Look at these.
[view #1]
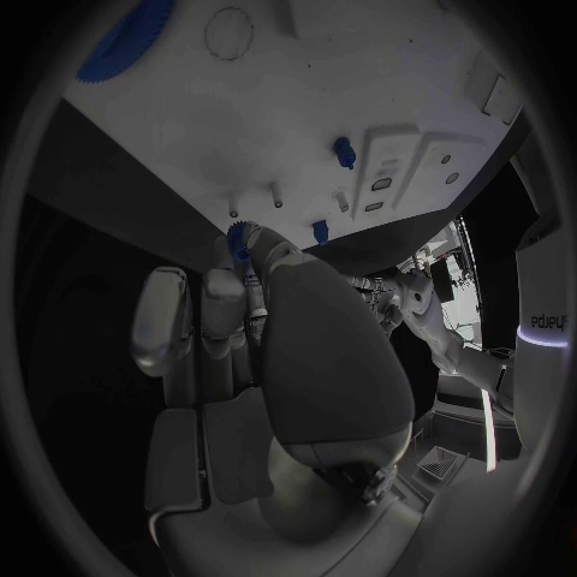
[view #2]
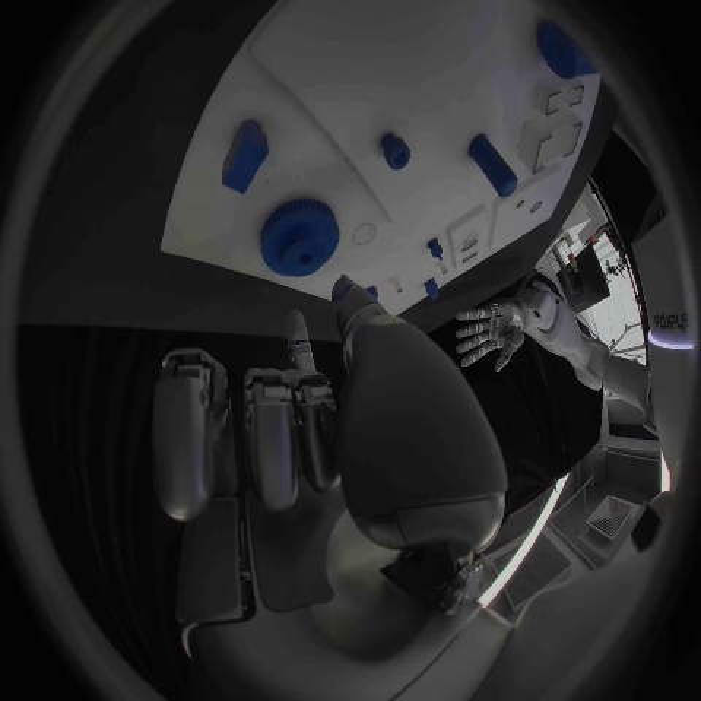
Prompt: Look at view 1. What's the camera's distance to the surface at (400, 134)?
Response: 8.9 cm

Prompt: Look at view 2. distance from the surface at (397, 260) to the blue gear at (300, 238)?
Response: 14.1 cm

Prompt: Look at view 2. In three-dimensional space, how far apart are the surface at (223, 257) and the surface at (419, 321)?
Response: 48.7 cm

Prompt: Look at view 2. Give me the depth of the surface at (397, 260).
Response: 22.3 cm

